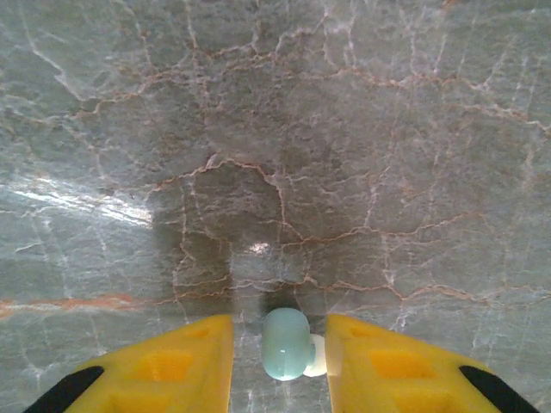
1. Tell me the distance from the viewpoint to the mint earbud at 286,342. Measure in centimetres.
9 centimetres
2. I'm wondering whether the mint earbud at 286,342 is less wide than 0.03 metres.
yes
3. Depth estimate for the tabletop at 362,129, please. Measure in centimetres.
8 centimetres
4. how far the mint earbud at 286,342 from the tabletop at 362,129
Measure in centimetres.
6 centimetres
